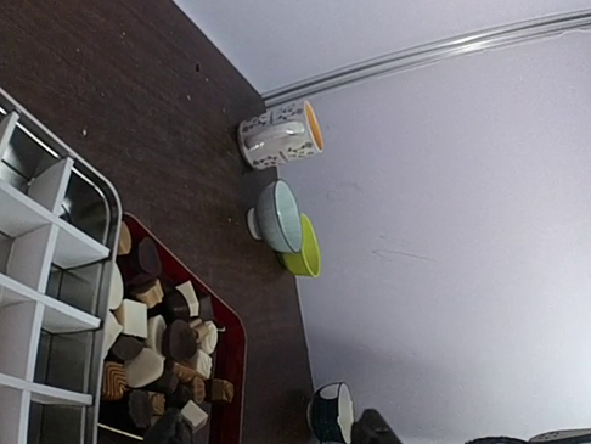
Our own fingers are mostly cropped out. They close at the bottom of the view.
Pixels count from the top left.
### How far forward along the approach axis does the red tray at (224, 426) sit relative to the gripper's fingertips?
0.21m

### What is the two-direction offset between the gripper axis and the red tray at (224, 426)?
Left 0.05m, down 0.27m

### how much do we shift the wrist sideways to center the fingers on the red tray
Left 0.05m

